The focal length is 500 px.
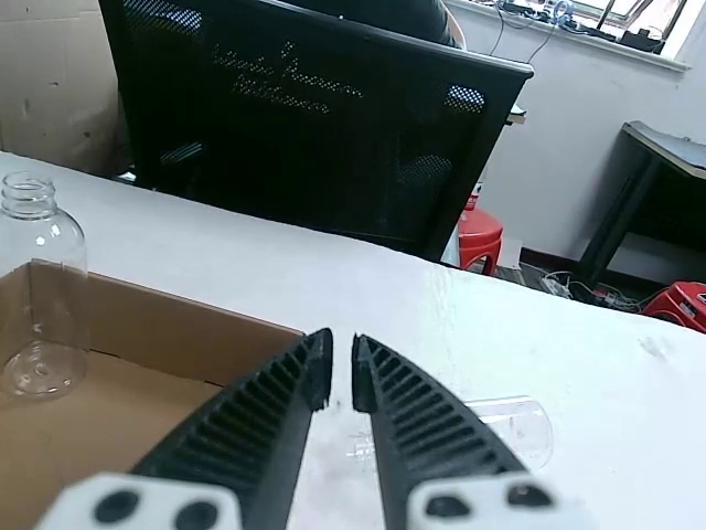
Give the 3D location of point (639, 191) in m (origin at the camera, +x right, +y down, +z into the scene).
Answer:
(0.957, -0.220, 1.643)

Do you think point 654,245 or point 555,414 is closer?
point 555,414

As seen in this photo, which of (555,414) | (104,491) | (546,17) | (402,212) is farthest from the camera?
(546,17)

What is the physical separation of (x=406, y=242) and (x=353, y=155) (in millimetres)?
132

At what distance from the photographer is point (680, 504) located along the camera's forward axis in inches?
10.92

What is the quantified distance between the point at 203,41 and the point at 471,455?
0.536m

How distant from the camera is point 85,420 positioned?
258 mm

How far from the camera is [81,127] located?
1.142m

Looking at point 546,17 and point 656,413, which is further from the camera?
point 546,17

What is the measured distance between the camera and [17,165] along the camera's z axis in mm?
492

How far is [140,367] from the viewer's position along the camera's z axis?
294 millimetres

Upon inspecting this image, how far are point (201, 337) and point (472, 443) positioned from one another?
0.215 metres

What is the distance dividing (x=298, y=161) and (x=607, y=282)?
1.689 m

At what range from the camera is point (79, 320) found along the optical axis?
262mm

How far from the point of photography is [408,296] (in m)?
0.415

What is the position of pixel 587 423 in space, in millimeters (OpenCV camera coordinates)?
(154, 105, 321)

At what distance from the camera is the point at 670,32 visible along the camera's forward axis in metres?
1.564

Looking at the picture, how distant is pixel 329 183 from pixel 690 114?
160.1 cm

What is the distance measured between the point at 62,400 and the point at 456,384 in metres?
0.232

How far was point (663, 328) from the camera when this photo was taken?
1.469ft

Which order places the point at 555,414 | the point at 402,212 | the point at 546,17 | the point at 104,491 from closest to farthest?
the point at 104,491 → the point at 555,414 → the point at 402,212 → the point at 546,17

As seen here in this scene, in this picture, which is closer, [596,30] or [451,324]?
[451,324]

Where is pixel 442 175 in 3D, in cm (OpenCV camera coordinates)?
(11.1, -9.6, 57.4)
